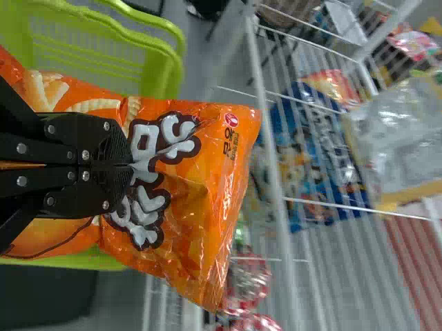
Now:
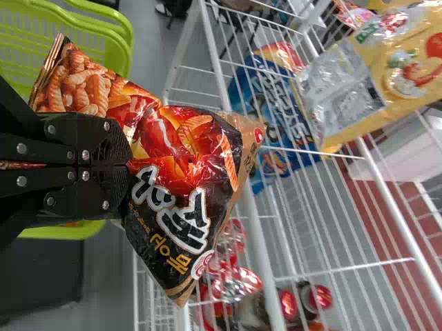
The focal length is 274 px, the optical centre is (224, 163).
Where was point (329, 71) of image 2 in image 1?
[393, 113]
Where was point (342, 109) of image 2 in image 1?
[408, 162]
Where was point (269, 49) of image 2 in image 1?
[318, 78]
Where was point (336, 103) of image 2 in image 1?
[401, 154]
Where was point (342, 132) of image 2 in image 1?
[407, 189]
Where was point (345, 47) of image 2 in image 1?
[416, 86]
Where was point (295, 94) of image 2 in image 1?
[345, 132]
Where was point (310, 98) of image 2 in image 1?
[367, 142]
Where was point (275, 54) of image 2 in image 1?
[324, 84]
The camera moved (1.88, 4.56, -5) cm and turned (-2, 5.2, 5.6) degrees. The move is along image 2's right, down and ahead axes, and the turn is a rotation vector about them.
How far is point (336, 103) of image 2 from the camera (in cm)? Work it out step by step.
Match in image 1: (401, 154)
Lens distortion: small
With the camera's turn undone = (401, 154) rotated by (2, -5.2, -5.6) degrees = (366, 130)
Disparity in x = 366 - 336 = 30 px
Pixels from centre = 366 - 224 = 142 px
Depth = (focal length · move right - pixels from centre · move ahead) / disparity = (274 · 1.88 - 142 · (-5)) / 30 = (515.12 - (-710)) / 30 = 1225.12 / 30 = 40.8 cm
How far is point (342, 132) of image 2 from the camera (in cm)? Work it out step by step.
Match in image 1: (407, 189)
Lens distortion: small
With the camera's turn undone = (407, 189) rotated by (2, -5.2, -5.6) degrees = (374, 162)
Disparity in x = 374 - 342 = 32 px
Pixels from centre = 374 - 224 = 150 px
Depth = (focal length · move right - pixels from centre · move ahead) / disparity = (274 · 1.88 - 150 · (-5)) / 32 = (515.12 - (-750)) / 32 = 1265.12 / 32 = 39.5 cm
